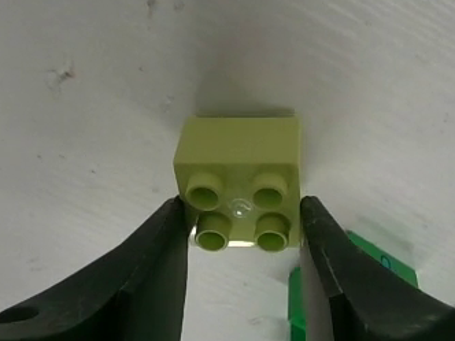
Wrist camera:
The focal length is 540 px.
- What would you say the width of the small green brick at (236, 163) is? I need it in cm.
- Approximately 3.1 centimeters.
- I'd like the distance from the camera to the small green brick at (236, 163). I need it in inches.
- Approximately 5.2 inches.
